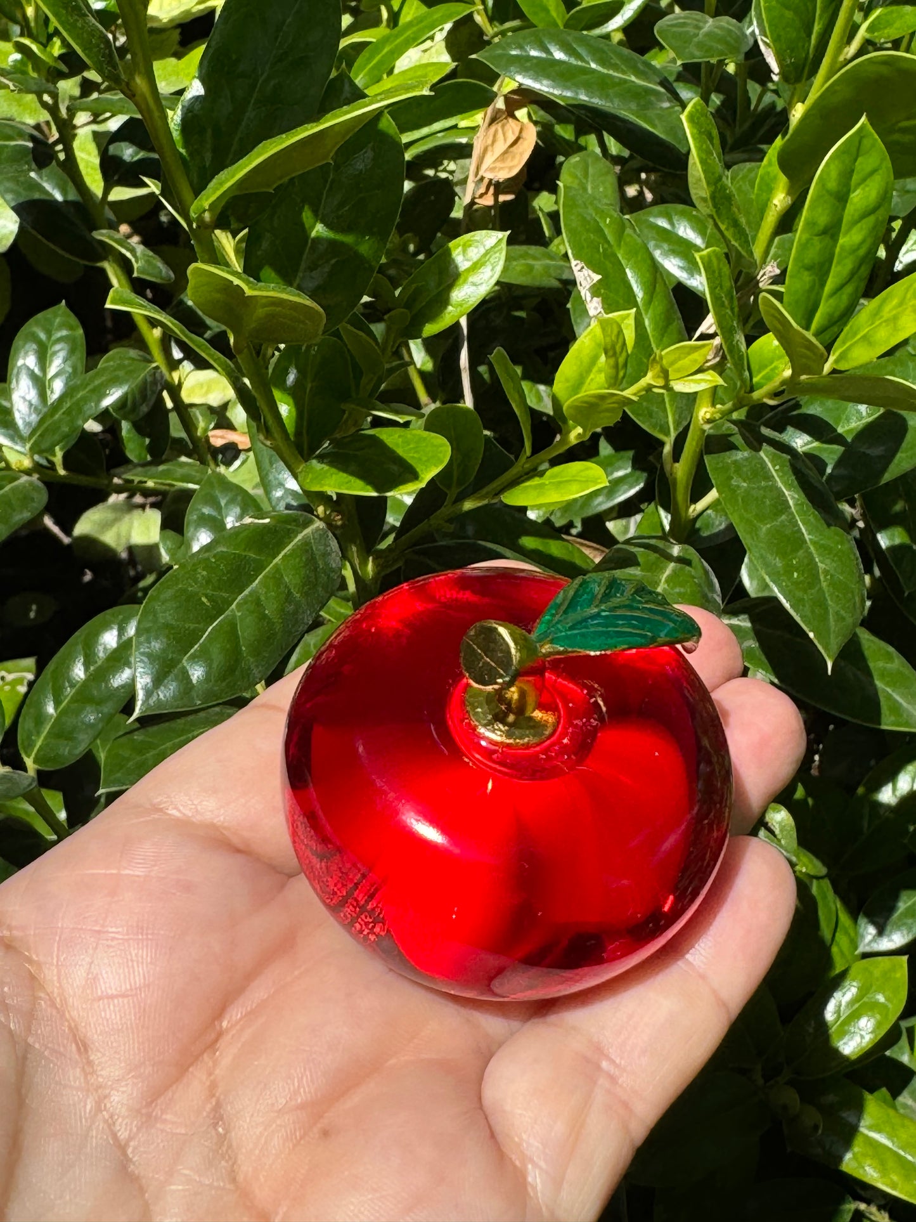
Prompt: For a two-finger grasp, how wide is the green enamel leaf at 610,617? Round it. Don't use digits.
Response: One centimetre.

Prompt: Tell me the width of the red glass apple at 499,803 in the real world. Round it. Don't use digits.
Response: Six centimetres.

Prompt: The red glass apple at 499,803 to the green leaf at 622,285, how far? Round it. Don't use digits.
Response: Nine centimetres.

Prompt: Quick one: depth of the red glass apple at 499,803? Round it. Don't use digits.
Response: Twenty-one centimetres.

